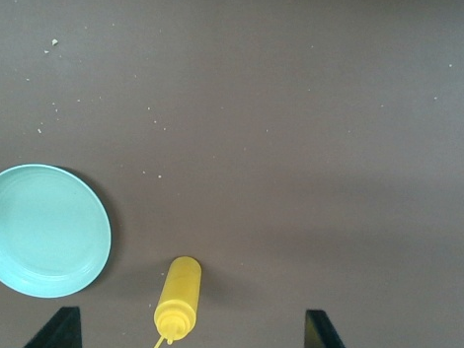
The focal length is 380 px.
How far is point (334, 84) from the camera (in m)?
0.51
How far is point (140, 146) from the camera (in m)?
0.53
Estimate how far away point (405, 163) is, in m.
0.53
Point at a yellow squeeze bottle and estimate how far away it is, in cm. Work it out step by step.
Pixel: (176, 311)
Edge pixels: (154, 312), (194, 323)
Apparent size = sqrt((194 - 154)^2 + (323 - 312)^2) = 41 px
Real size: about 4.7 cm
Depth = focal length * real size / apparent size = 380 * 4.7 / 41 = 43.6 cm
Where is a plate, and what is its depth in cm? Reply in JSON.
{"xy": [39, 224], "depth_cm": 55.2}
